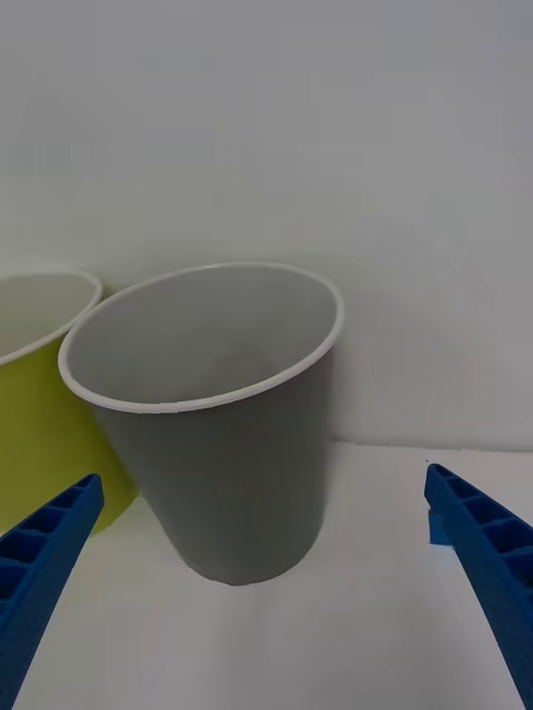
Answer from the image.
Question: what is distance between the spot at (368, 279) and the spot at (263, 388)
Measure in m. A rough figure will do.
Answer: 0.20m.

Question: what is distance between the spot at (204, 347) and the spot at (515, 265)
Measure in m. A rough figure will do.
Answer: 0.28m.

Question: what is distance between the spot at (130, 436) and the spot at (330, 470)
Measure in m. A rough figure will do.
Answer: 0.27m.

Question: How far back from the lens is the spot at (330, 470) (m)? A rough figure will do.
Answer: 0.48m.

